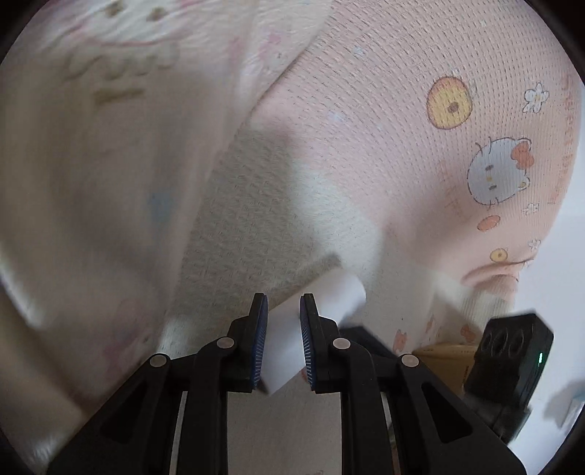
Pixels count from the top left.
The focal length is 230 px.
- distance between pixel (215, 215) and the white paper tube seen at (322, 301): 0.093m
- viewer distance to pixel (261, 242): 0.153m
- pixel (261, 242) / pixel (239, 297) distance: 0.041m
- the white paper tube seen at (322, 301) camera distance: 0.153m
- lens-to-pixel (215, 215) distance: 0.133m
